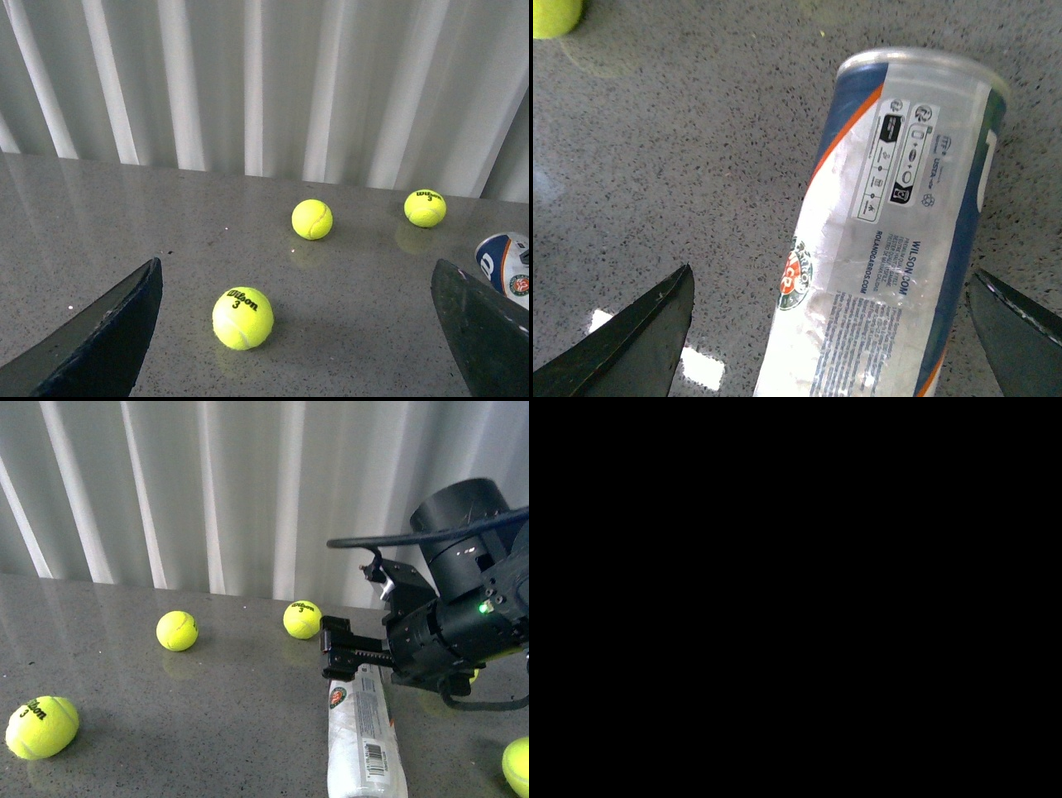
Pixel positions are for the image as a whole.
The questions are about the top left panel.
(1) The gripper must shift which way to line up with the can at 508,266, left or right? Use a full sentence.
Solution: The side of the gripper that the can at 508,266 is on is the right.
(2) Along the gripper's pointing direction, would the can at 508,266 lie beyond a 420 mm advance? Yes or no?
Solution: No
